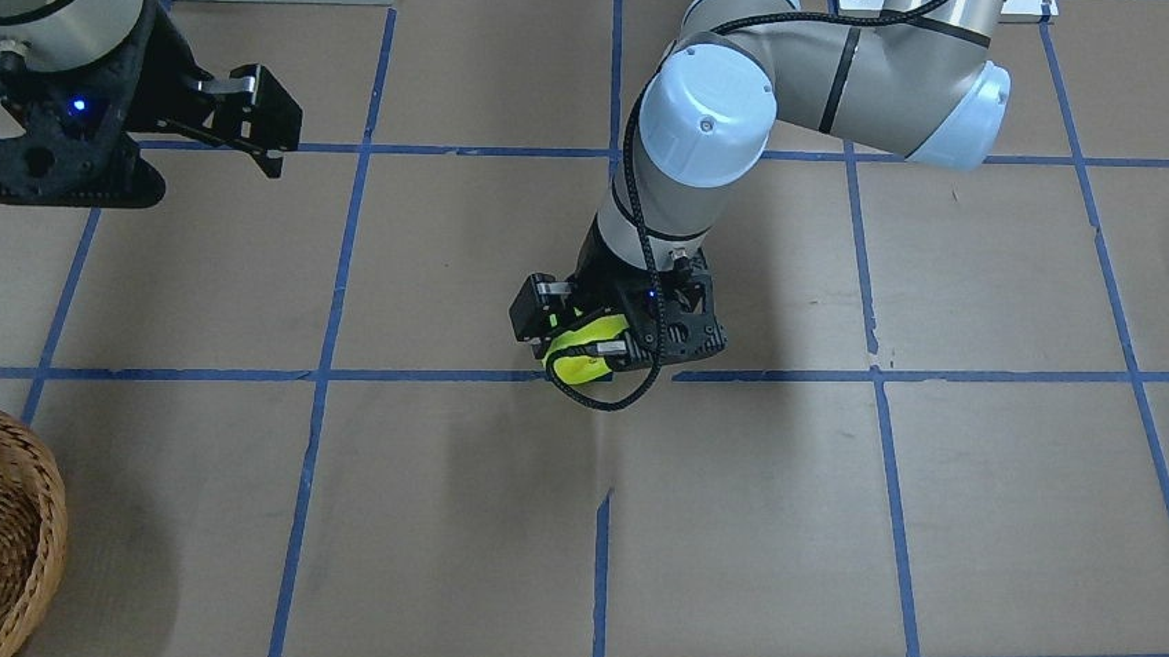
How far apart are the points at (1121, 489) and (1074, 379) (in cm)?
10.1
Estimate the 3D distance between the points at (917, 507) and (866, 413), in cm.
8.9
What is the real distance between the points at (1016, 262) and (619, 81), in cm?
44.2
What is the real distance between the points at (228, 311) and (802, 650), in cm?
57.7
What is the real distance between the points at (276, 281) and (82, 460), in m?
0.21
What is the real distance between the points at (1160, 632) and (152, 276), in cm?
91.7
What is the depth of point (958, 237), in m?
0.94
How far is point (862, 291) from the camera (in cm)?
90.7
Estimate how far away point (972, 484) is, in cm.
82.5
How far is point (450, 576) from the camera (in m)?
0.77
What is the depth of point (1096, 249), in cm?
94.3
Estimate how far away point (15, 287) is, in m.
0.87
